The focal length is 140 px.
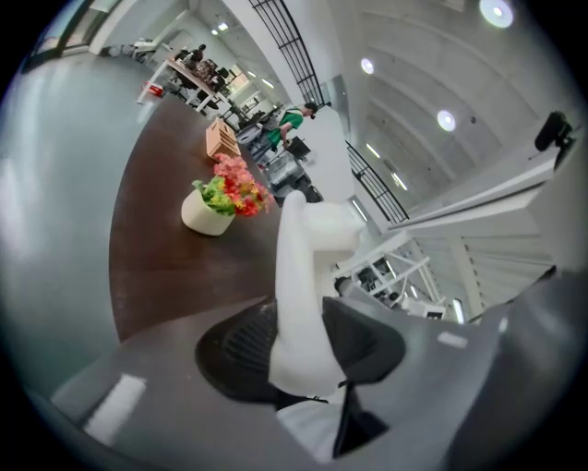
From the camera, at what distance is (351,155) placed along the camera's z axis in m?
5.460

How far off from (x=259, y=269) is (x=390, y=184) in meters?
8.560

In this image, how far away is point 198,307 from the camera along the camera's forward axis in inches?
9.98

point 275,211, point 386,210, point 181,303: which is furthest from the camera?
point 386,210

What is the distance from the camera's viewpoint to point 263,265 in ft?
1.731

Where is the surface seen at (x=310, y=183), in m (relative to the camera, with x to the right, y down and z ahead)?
(0.437, -1.379, 3.510)

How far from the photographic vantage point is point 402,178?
575.7 centimetres

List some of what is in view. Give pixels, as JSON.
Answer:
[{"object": "soap dish", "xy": [307, 276]}]

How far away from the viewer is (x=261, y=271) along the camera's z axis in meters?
0.500

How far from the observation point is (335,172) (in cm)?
408.8

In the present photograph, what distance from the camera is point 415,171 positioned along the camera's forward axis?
4432mm

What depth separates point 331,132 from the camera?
4165 mm

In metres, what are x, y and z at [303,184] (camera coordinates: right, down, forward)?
(0.222, -1.246, 3.240)

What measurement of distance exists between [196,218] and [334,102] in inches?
314.61

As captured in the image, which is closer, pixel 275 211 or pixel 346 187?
pixel 275 211

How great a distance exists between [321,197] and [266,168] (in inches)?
65.85

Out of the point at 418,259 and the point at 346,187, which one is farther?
the point at 346,187

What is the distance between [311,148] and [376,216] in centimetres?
344.1
